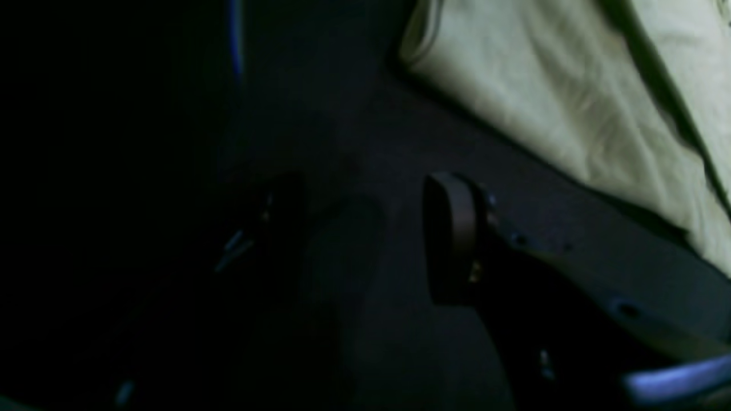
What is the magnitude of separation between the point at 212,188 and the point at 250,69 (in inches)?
1.78

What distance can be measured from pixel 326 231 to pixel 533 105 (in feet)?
0.448

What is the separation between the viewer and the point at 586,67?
19.1 centimetres

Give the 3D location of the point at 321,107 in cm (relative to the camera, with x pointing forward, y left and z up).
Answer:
(12.2, 2.0, 4.0)

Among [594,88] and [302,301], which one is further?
[594,88]

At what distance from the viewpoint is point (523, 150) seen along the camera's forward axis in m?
0.170

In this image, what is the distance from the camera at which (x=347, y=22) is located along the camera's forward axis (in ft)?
0.419

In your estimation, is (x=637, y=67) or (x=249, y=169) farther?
(x=637, y=67)

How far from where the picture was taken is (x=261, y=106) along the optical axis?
0.113 metres

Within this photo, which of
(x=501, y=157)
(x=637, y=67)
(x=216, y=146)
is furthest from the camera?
(x=637, y=67)

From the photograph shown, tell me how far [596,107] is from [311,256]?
202 millimetres

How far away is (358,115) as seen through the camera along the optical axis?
5.08 inches

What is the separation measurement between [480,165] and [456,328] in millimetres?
80

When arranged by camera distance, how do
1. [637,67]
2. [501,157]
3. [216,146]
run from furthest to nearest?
[637,67], [501,157], [216,146]

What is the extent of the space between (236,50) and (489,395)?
19.0cm

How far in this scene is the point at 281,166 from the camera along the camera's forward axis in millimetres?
116

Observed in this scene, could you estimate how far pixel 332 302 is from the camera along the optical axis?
12.3 cm

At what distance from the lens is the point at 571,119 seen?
0.617 ft

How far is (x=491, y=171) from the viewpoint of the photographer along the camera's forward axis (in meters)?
0.160

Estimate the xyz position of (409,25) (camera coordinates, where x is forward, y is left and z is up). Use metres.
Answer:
(0.140, -0.017, 0.083)

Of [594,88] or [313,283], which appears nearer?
[313,283]

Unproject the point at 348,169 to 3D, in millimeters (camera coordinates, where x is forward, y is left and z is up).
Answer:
(127, 9, 16)
